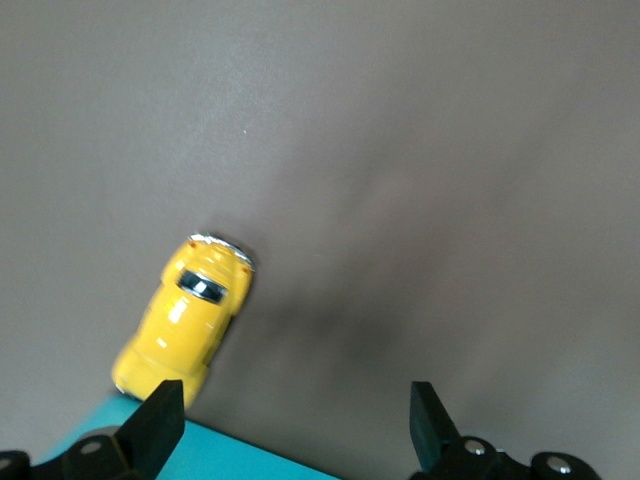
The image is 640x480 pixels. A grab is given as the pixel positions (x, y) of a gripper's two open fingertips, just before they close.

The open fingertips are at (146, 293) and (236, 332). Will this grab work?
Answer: Yes

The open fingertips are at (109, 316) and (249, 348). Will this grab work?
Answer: Yes

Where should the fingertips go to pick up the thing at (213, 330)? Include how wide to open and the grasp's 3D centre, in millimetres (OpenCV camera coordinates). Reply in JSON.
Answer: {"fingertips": [[136, 297], [237, 346]], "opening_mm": 66, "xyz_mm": [-81, 47, 234]}

